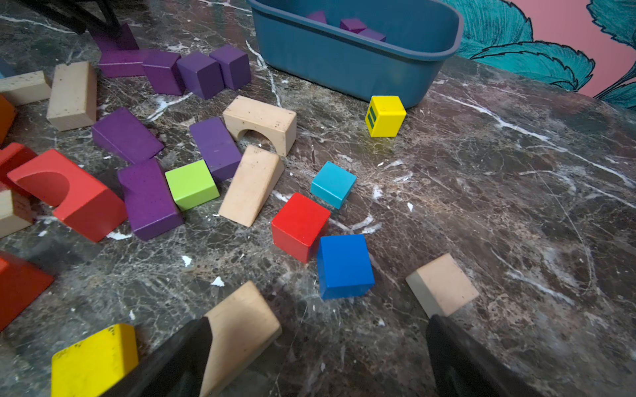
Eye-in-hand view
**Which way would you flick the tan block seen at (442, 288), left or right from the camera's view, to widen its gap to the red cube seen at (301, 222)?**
right

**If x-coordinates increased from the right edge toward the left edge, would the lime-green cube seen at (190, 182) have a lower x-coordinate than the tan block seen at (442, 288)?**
no

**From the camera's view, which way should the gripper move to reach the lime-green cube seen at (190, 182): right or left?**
left

